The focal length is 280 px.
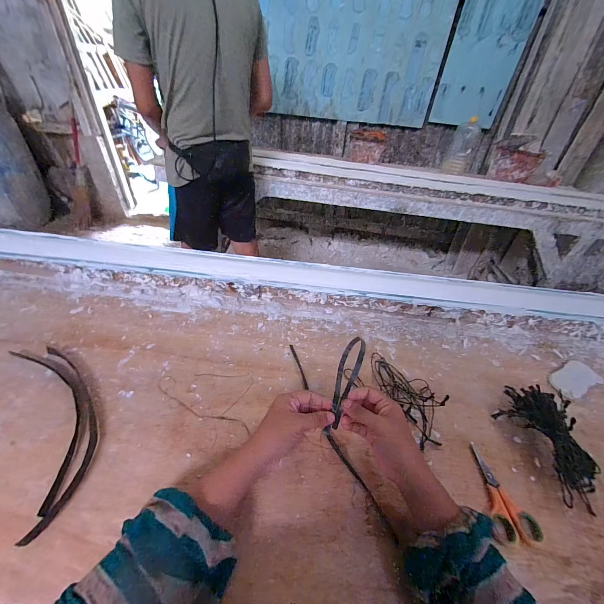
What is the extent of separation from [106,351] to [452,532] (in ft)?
1.824

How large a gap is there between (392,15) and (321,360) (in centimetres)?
207.9

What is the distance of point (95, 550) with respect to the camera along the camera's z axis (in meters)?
0.298

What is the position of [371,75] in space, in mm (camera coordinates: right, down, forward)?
(444, -1443, 1767)

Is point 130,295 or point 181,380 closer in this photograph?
point 181,380

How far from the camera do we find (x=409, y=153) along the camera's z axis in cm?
206.2

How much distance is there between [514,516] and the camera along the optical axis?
1.141ft

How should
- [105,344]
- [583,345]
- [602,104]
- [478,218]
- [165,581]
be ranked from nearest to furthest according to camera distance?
1. [165,581]
2. [105,344]
3. [583,345]
4. [478,218]
5. [602,104]

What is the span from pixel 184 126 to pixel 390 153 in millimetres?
1655

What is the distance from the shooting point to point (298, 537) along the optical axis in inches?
12.66

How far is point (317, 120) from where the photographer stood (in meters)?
1.993

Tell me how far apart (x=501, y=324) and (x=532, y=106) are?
191.0cm

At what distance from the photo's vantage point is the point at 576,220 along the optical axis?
4.277 feet

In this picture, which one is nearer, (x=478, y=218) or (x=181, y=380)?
(x=181, y=380)

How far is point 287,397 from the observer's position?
37.8 cm

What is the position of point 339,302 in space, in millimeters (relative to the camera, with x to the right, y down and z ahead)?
(84, 0, 618)

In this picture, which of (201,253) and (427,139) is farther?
(427,139)

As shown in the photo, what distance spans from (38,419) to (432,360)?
25.31 inches

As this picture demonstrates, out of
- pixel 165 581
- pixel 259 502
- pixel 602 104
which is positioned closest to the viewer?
pixel 165 581

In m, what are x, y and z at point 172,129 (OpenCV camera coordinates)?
(-0.447, -0.596, 0.957)

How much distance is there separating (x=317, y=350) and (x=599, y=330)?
609 millimetres

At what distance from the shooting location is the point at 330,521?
0.334 metres

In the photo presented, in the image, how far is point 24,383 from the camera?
0.430m
